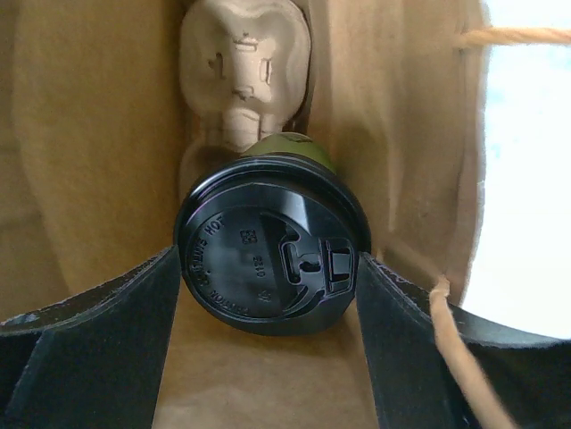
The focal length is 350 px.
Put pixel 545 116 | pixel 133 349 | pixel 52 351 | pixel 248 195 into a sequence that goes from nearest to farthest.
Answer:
pixel 52 351, pixel 133 349, pixel 248 195, pixel 545 116

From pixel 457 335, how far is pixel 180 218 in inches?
4.40

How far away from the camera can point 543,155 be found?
0.244 meters

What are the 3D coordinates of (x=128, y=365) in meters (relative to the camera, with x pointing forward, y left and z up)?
(0.094, 0.043, -0.040)

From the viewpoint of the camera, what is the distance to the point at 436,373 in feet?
0.229

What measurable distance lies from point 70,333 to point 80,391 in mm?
14

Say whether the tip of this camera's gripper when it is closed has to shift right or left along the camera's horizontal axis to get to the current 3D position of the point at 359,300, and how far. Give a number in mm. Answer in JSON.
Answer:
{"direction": "right", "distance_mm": 36}

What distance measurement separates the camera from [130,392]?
96mm

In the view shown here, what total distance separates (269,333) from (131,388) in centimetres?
7.2

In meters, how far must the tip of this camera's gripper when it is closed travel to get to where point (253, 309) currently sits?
0.025

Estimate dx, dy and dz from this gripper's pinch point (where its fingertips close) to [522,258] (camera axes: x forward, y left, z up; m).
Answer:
(0.111, -0.185, -0.014)

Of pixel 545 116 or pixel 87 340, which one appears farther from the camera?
pixel 545 116

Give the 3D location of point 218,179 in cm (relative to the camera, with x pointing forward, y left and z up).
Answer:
(14.0, 2.6, 1.5)

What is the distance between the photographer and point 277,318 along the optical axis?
6.08 inches

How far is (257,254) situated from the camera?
0.476 feet

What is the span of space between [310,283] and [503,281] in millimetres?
203

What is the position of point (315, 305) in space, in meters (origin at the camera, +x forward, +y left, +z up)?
(0.150, -0.013, -0.038)

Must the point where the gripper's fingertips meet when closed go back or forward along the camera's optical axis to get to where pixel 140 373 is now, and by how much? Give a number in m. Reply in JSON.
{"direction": "back", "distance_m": 0.047}

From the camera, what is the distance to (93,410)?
79 millimetres

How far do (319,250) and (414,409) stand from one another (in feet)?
0.227

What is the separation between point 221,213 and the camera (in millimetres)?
138

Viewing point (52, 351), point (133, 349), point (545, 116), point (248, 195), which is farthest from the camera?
point (545, 116)

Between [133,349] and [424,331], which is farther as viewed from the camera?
[133,349]

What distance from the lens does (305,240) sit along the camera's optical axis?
0.140 meters

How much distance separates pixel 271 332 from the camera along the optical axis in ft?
0.518
